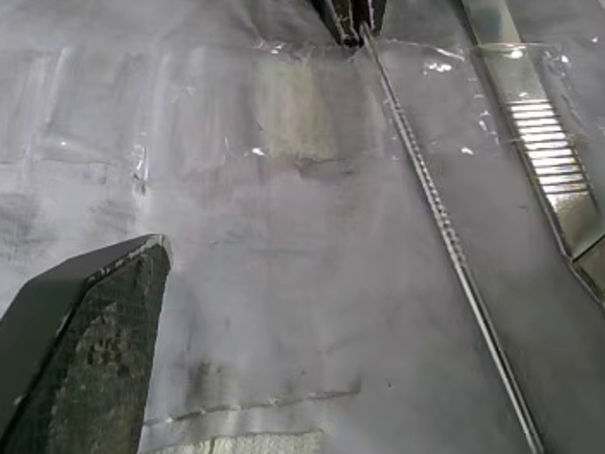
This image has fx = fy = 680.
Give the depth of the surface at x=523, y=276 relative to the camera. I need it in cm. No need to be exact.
Approximately 10 cm.

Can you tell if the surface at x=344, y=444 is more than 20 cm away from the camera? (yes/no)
No.

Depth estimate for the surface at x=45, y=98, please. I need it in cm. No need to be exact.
Depth: 12 cm.

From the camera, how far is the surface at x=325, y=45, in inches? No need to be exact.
Depth: 5 in.

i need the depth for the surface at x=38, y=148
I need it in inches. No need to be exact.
I'd say 5 in.

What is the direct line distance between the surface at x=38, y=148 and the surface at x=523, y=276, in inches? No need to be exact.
They're about 3 in apart.

